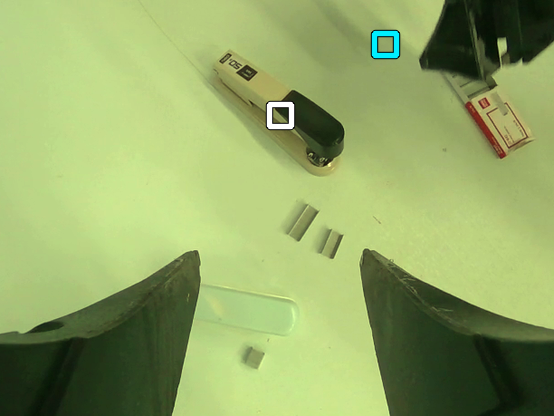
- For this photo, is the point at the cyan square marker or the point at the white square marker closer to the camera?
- The point at the white square marker.
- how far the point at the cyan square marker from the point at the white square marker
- Approx. 16.7 centimeters.
